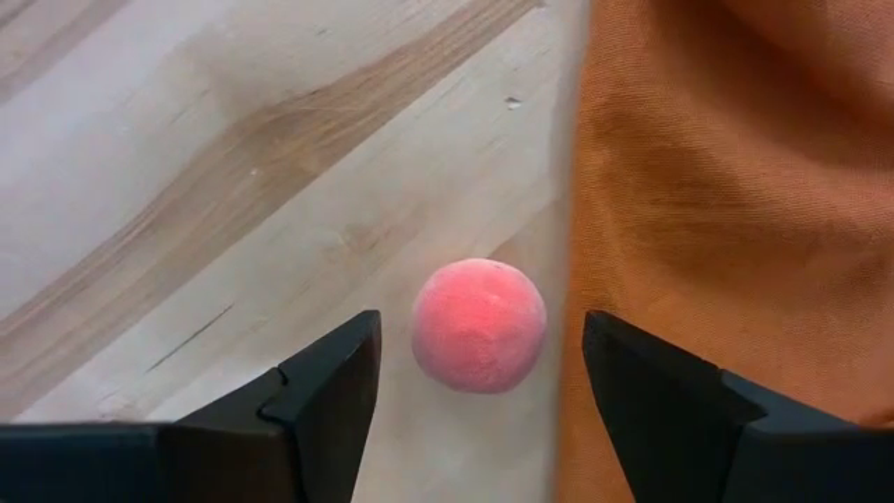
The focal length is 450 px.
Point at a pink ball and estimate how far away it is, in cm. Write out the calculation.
Position in the image: (479, 309)
Endpoints: (412, 318), (544, 333)
Apparent size = sqrt((544 - 412)^2 + (333 - 318)^2) = 133 px
Real size ≈ 3.2 cm
Depth = focal length * real size / apparent size = 450 * 3.2 / 133 = 10.8 cm
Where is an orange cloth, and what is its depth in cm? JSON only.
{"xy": [734, 189], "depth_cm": 10.8}
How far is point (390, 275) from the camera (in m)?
0.121
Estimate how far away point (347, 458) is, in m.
0.080
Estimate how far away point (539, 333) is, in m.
0.110
